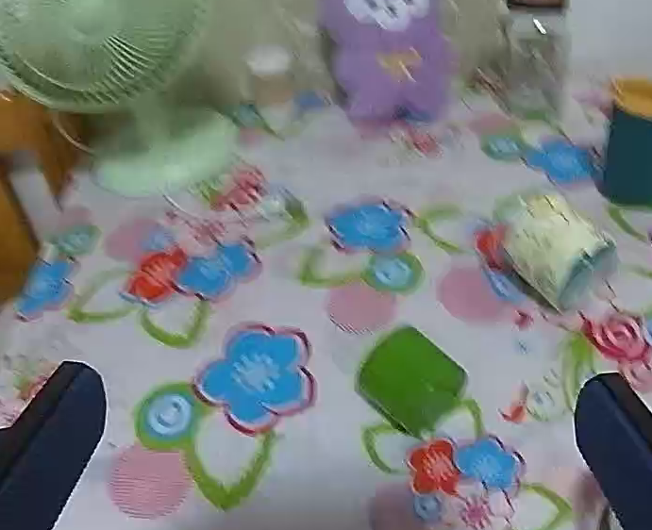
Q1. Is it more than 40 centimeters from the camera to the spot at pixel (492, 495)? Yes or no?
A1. No

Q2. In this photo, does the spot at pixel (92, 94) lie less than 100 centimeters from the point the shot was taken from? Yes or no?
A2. Yes

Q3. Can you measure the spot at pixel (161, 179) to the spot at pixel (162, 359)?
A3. They're about 23.1 centimeters apart.

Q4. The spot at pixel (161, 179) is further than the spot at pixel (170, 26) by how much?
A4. 13.0 centimeters, approximately.

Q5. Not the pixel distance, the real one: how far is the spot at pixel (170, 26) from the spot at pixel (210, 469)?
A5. Roughly 34.9 centimeters in a straight line.

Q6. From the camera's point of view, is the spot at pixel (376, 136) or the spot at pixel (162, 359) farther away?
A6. The spot at pixel (376, 136) is farther.

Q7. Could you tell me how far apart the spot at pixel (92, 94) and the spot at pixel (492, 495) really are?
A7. Straight line: 44.3 centimeters.

